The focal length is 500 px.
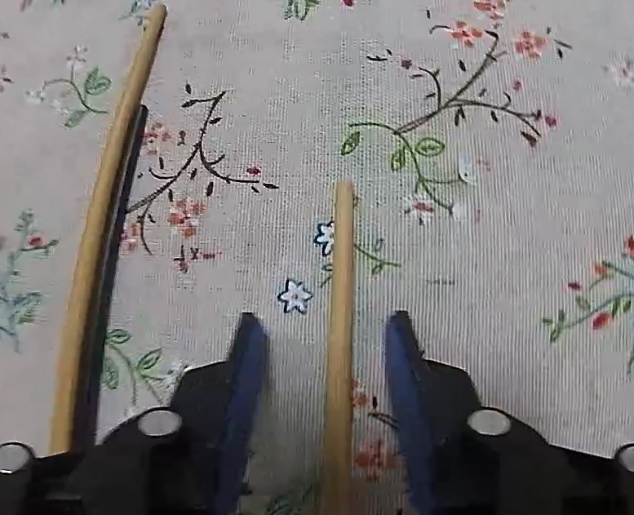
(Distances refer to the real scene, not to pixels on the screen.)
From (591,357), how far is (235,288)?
0.319 ft

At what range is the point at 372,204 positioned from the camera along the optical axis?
0.132 meters

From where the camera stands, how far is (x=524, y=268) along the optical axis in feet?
0.405

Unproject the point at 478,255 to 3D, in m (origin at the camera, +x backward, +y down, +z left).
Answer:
(-0.126, 0.000, -0.042)

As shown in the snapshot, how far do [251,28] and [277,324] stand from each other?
9.2 centimetres

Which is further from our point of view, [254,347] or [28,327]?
[28,327]

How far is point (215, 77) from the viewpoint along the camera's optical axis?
5.73 inches

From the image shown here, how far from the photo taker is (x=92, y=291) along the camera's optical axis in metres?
0.138

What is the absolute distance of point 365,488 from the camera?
121 millimetres

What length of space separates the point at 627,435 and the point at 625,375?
1.7cm

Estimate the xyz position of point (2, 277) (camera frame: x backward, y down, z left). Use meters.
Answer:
(-0.146, 0.009, 0.106)

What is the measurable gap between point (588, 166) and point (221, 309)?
0.109 m

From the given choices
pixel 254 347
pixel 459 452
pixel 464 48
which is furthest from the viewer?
pixel 464 48

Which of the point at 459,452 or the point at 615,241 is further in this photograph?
the point at 615,241

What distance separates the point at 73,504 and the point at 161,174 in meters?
0.099

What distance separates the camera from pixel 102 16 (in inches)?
6.17

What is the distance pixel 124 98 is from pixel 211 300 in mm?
71

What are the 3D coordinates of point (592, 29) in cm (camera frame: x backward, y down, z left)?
(-13.0, -7.0, -8.8)

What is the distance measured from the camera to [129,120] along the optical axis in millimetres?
147

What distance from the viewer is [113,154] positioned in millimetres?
144

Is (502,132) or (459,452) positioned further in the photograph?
(502,132)

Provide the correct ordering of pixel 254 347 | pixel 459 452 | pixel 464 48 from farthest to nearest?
pixel 464 48 > pixel 254 347 > pixel 459 452

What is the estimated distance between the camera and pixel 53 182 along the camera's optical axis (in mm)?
149
